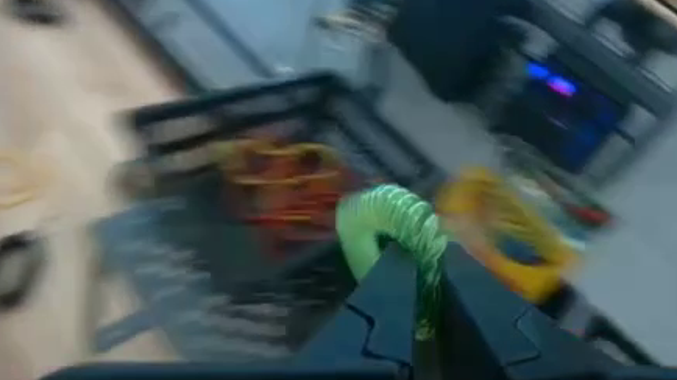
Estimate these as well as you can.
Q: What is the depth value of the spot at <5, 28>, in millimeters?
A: about 534 millimeters
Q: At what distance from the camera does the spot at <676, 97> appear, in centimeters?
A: about 208.4 centimeters
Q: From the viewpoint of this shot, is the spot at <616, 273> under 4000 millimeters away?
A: yes
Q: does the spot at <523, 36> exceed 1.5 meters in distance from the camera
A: yes
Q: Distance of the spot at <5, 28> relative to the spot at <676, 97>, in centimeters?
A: about 241.2 centimeters
